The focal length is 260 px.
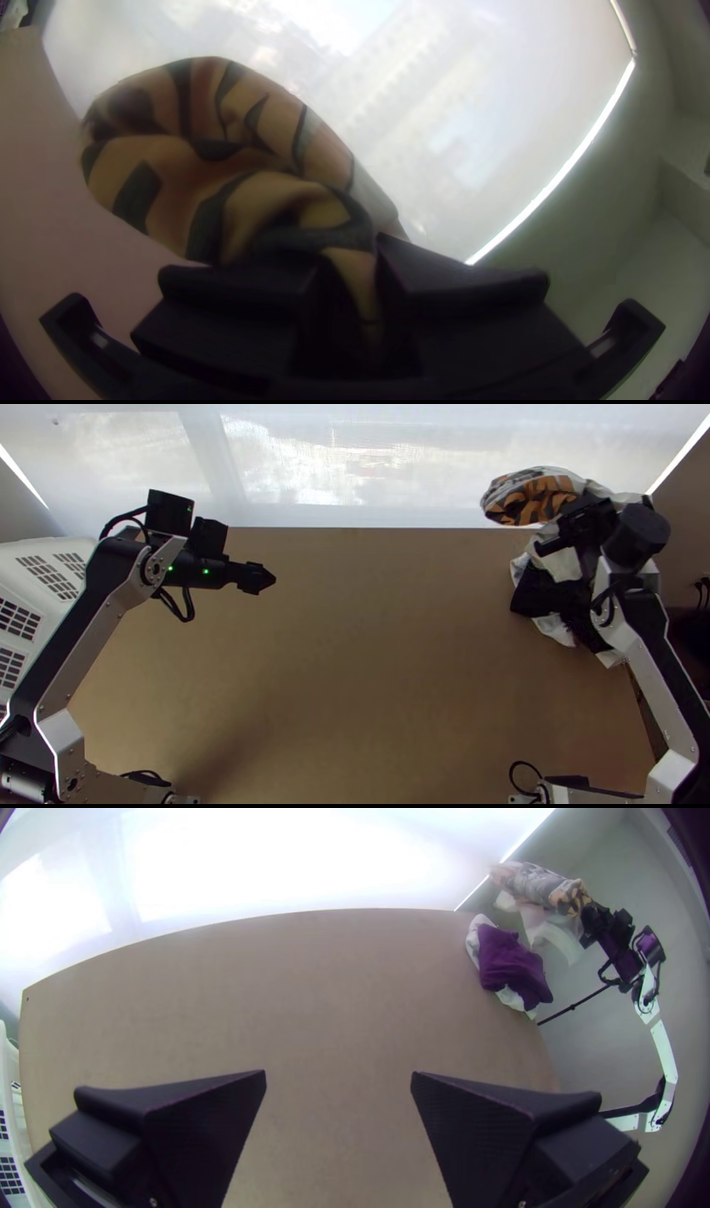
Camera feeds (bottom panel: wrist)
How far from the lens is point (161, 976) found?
1.003 feet

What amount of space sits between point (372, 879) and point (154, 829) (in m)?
0.641

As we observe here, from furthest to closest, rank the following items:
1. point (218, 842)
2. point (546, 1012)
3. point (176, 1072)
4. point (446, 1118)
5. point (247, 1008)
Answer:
point (546, 1012) > point (218, 842) > point (247, 1008) > point (176, 1072) > point (446, 1118)

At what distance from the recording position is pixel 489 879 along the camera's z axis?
87.2cm

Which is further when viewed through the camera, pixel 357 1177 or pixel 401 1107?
pixel 401 1107

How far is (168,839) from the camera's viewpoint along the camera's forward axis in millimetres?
351

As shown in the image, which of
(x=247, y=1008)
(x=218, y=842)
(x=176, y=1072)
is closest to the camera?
(x=176, y=1072)

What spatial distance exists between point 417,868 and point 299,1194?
919 millimetres

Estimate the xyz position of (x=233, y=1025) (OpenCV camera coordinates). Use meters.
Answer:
(-0.137, 0.016, 0.321)

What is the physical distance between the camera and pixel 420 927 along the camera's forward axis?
22.17 inches

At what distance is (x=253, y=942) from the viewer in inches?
15.12

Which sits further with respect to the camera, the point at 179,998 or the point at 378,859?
the point at 378,859

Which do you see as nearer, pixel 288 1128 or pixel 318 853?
pixel 288 1128

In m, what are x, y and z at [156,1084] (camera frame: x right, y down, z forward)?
(-0.225, 0.088, 0.252)

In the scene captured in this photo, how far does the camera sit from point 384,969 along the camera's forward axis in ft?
1.506

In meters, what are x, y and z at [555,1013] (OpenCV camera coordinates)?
(1.157, 0.002, 0.981)

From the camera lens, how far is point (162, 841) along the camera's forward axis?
0.347 m

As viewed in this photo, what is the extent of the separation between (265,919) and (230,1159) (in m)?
0.407

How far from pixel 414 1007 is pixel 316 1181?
330 millimetres

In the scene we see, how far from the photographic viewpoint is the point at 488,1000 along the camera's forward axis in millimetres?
554

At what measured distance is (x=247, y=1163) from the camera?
0.256 m

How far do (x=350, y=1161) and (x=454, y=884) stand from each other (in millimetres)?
1030

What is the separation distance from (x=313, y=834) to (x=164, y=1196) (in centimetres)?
67.5
